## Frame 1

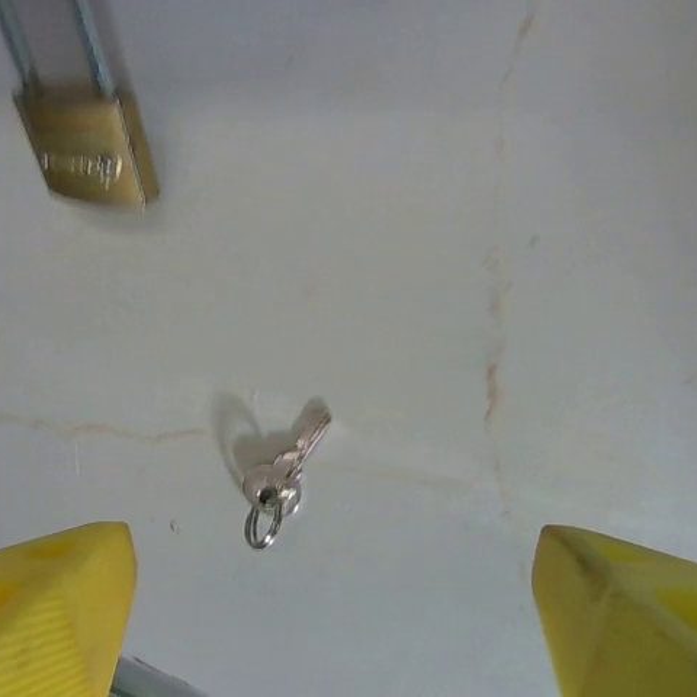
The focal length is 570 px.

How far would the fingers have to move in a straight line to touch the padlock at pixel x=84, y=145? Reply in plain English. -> 106 millimetres.
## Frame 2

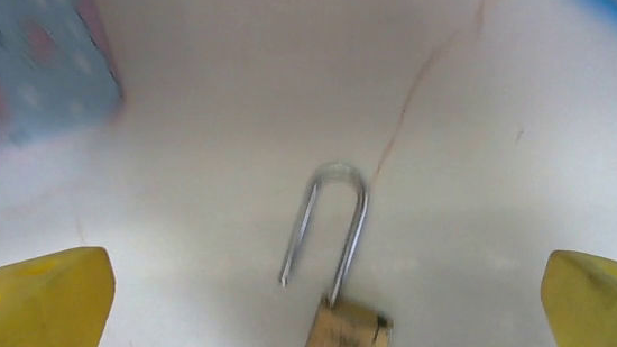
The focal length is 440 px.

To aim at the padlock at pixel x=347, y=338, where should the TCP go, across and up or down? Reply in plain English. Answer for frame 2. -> Approximately 8 millimetres right and 81 millimetres down.
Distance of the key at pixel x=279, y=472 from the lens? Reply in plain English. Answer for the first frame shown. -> Its depth is about 152 millimetres.
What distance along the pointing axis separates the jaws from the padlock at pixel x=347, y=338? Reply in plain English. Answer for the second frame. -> Looks like 43 millimetres.
